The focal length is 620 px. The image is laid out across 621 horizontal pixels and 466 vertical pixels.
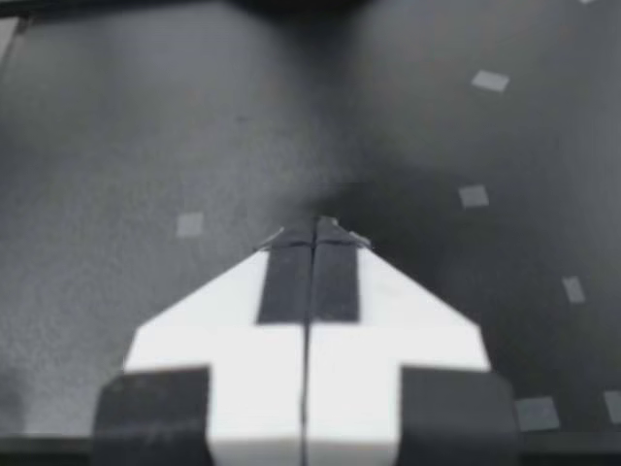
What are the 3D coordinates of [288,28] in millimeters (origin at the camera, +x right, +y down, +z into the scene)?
(-19, -218, 632)

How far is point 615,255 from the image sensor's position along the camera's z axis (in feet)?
1.379

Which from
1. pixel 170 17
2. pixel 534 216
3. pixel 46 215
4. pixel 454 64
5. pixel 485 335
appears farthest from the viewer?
pixel 170 17

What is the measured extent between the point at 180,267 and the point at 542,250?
0.257 m

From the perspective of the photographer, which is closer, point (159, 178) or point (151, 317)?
point (151, 317)

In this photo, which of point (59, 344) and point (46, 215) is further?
point (46, 215)

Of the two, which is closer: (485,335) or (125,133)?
(485,335)

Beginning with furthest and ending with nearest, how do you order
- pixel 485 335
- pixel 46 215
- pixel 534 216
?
1. pixel 46 215
2. pixel 534 216
3. pixel 485 335

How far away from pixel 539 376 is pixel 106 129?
415 mm

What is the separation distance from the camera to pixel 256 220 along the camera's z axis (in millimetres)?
473

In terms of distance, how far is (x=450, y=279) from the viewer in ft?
1.381

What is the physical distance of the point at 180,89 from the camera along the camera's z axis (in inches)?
23.08

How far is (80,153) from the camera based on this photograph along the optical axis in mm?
544

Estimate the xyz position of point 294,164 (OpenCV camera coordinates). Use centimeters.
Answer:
(-1.1, -6.4, 50.7)

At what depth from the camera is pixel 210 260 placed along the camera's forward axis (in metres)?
0.453

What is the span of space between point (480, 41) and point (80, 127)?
1.257 feet

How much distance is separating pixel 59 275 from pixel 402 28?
15.58 inches

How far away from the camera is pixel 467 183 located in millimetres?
474

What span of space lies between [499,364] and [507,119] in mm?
228

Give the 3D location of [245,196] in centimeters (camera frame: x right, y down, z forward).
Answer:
(-4.9, -3.6, 48.9)

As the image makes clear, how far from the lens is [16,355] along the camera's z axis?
1.380 ft

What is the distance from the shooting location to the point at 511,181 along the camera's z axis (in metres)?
0.471

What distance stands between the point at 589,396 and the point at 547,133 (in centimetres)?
22.8
